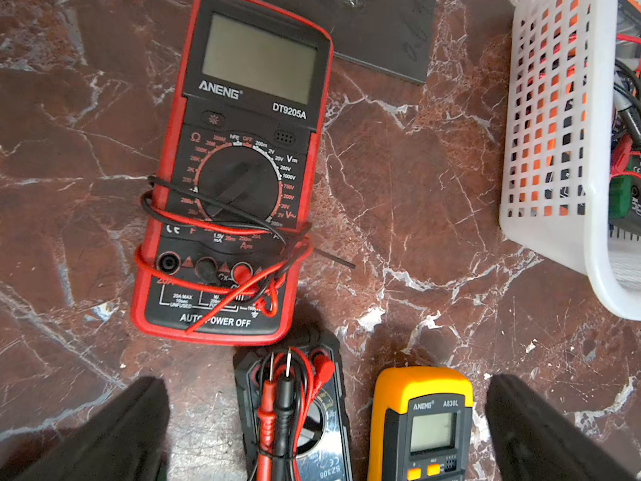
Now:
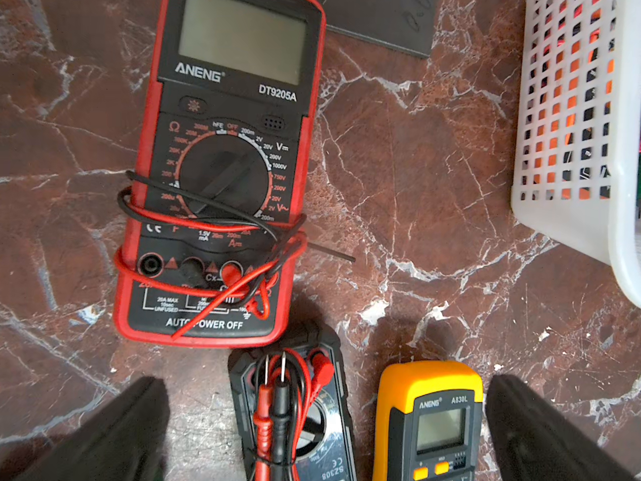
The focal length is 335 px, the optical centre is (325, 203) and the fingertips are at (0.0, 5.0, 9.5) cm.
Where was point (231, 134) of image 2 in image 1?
[246, 146]
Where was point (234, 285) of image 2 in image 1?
[245, 283]
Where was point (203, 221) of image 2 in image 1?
[218, 224]
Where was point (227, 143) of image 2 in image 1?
[242, 154]
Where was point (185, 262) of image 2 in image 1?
[201, 261]
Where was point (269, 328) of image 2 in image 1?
[275, 326]
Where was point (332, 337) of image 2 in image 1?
[332, 339]
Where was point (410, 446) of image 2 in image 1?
[404, 446]
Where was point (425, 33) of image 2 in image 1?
[421, 62]
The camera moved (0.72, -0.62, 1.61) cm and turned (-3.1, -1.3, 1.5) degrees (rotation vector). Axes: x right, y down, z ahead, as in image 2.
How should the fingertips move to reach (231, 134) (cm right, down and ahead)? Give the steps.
Match in image 1: (246, 146)
Lens distortion: small
Without the rotation = (246, 146) rotated by (3.1, 1.3, -1.5) degrees = (251, 130)
Shift in x = 251 - 231 = 20 px
Pixels from centre = 251 - 325 = -74 px
Depth = (focal length * move right - pixels from centre * move ahead) / shift = (335 * 0.72 - (-74) * 1.61) / 20 = (241.2 - (-119.14)) / 20 = 360.34 / 20 = 18.0 cm
Right of the camera ~ -5.0 cm
Down from the camera ~ -3.5 cm
Offset = (right, down, depth) - fingertips = (-5.0, -3.5, 18.0) - (0.0, 5.0, 9.5) = (-5.0, -8.5, 8.5) cm
If I closed now, would that point be between the fingertips? no
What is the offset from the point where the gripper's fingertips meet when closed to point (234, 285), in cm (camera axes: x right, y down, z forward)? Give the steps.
Match in image 1: (245, 283)
Lens distortion: small
Without the rotation = (245, 283) rotated by (3.1, 1.3, -1.5) degrees = (256, 266)
Shift in x = 256 - 234 = 22 px
Pixels from centre = 256 - 325 = -69 px
Depth = (focal length * move right - pixels from centre * move ahead) / shift = (335 * 0.72 - (-69) * 1.61) / 22 = (241.2 - (-111.09)) / 22 = 352.29 / 22 = 16.0 cm
Right of the camera ~ -4.3 cm
Down from the camera ~ 3.7 cm
Offset = (right, down, depth) - fingertips = (-4.3, 3.7, 16.0) - (0.0, 5.0, 9.5) = (-4.3, -1.3, 6.5) cm
If I closed now, would that point be between the fingertips? no
